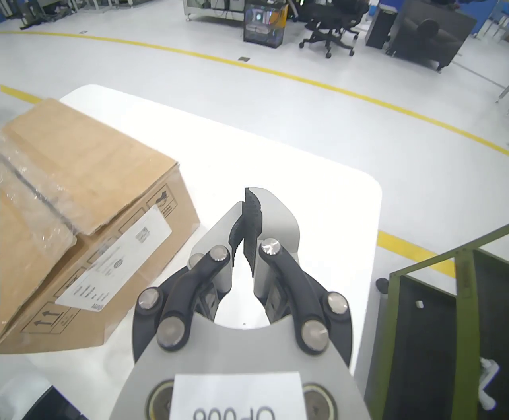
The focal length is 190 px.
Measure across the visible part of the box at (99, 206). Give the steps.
True span ≈ 31.1 cm
Endpoints: (99, 122), (99, 344)
Apparent span = 344 − 122 = 222 px
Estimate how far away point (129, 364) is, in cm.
25.6
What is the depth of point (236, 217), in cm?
11.4
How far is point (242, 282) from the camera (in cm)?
31.3
